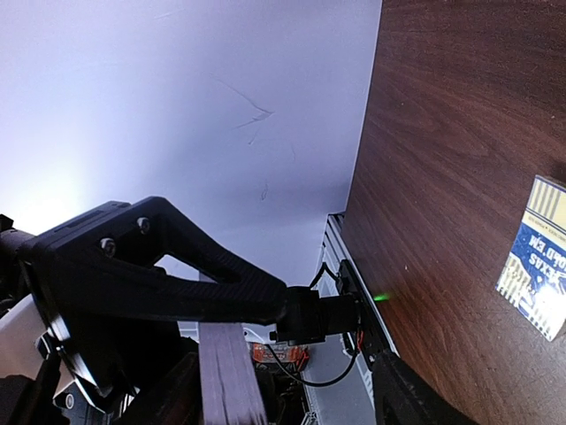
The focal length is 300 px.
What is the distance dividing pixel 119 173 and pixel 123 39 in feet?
0.81

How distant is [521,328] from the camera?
171mm

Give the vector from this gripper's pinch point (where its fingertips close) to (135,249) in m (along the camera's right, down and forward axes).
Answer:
(-0.062, -0.039, 0.016)

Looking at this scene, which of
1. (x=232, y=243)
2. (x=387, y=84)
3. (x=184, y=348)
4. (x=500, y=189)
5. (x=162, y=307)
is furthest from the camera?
(x=232, y=243)

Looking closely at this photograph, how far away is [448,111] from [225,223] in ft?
1.51

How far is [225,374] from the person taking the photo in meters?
0.07

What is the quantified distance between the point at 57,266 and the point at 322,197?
1.763ft

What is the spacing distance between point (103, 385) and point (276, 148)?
46.2 centimetres

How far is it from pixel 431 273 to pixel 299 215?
34.6cm

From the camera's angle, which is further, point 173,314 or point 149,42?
point 149,42

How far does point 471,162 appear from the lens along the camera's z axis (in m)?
0.23

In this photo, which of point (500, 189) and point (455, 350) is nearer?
point (500, 189)

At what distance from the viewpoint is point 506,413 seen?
0.17 m

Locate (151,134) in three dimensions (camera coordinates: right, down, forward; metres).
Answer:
(-0.233, -0.130, 0.469)

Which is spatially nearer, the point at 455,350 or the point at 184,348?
the point at 184,348

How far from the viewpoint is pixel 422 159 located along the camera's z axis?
310mm

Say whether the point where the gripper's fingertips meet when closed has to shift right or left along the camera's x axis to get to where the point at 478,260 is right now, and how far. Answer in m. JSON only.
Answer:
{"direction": "right", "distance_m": 0.168}

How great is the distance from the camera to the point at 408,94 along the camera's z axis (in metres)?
0.33

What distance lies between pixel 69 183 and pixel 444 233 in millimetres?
635

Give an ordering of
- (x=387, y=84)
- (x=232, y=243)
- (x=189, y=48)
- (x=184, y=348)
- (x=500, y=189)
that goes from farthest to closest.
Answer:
(x=232, y=243)
(x=189, y=48)
(x=387, y=84)
(x=500, y=189)
(x=184, y=348)

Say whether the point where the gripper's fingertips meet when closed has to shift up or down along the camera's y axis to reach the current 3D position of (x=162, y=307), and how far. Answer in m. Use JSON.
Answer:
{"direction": "up", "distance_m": 0.025}

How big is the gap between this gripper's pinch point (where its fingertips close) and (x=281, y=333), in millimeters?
328

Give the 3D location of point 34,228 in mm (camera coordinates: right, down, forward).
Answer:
(-594, 44, 532)

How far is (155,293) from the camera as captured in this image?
0.08 metres

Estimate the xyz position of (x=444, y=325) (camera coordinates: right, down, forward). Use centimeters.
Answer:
(16.3, 12.0, 26.7)

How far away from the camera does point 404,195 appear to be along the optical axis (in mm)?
350

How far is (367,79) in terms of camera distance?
0.45 metres
